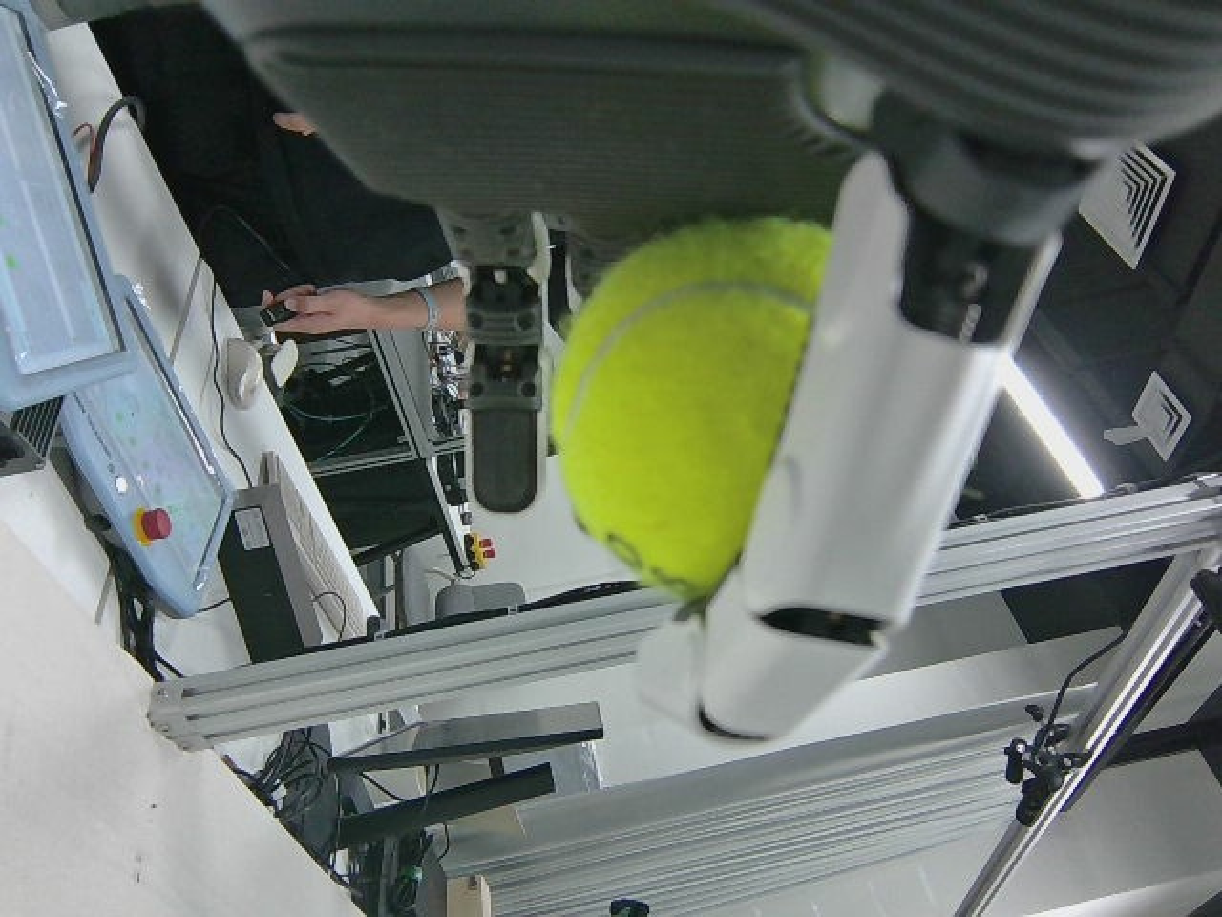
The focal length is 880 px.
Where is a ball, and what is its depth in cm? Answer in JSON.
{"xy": [699, 390], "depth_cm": 12.9}
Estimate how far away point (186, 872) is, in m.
0.697
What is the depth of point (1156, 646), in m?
0.892
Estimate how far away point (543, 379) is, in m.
0.206
